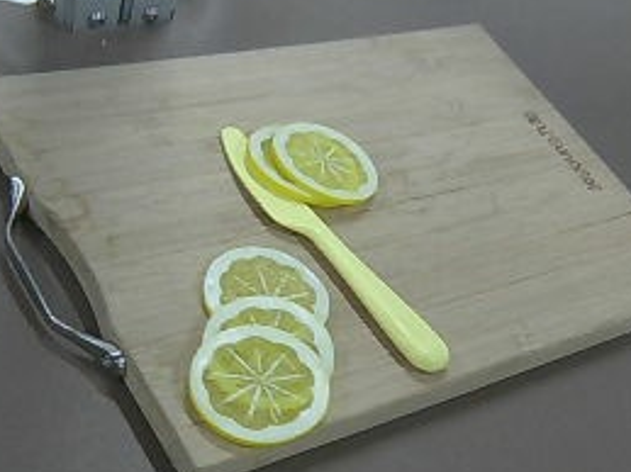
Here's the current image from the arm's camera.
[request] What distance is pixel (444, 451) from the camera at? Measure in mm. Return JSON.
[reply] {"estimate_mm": 503}
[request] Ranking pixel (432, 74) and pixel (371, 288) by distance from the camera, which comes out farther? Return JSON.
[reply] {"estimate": "pixel (432, 74)"}
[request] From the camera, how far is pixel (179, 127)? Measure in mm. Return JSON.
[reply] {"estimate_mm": 585}
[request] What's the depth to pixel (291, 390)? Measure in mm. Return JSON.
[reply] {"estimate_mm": 472}
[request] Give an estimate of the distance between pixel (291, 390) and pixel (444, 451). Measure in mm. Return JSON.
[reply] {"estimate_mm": 82}
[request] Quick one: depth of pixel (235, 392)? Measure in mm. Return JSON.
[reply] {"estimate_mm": 464}
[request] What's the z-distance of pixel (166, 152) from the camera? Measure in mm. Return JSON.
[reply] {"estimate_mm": 570}
